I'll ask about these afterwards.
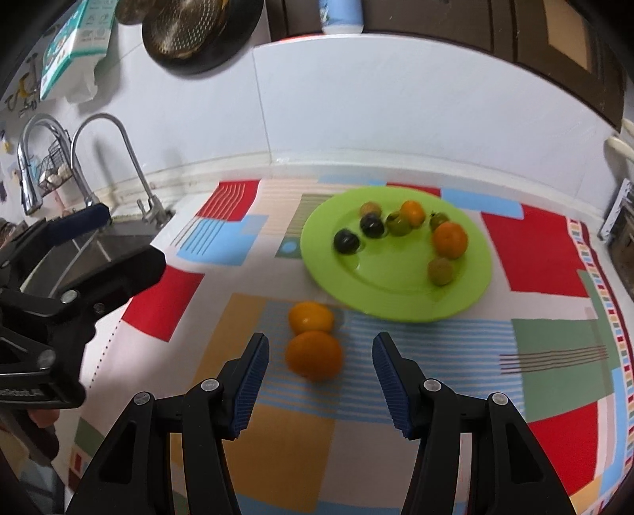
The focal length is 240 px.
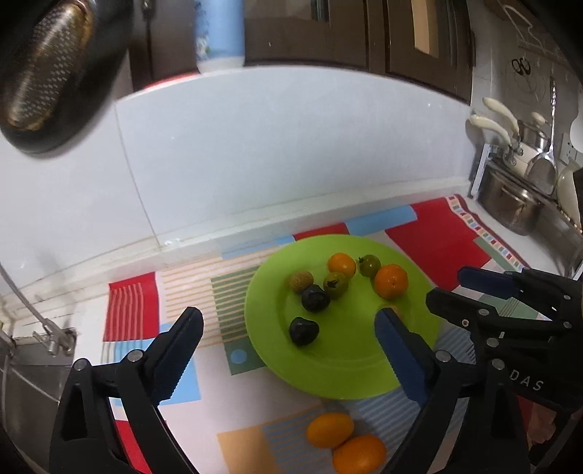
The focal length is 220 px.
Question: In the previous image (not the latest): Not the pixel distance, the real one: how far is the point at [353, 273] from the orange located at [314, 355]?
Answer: about 107mm

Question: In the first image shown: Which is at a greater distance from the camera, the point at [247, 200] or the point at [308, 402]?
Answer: the point at [247, 200]

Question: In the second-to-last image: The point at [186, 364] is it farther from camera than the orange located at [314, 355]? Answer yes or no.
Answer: yes

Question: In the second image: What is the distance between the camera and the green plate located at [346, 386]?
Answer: about 161mm

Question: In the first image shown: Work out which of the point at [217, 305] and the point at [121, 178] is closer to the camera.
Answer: the point at [217, 305]

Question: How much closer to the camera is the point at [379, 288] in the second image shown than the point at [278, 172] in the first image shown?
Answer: 140mm

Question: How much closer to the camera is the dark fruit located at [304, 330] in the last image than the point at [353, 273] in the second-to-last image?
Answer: 46mm

